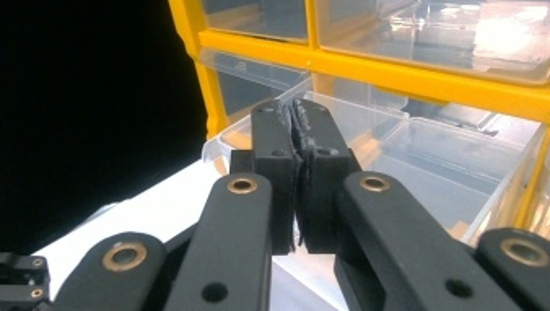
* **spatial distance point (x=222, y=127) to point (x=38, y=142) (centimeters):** 29.5
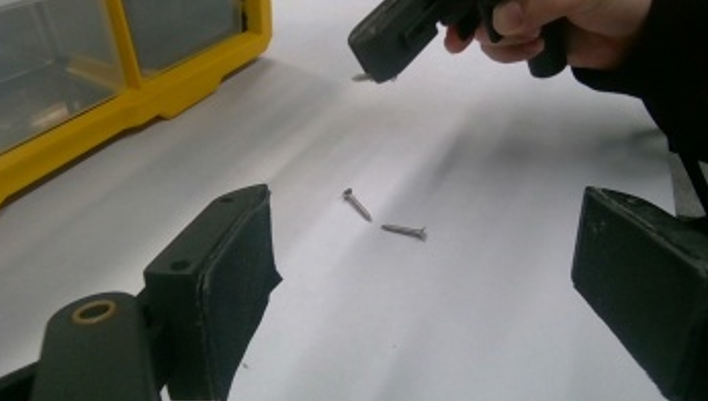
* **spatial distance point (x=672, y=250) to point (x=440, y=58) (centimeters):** 37.9
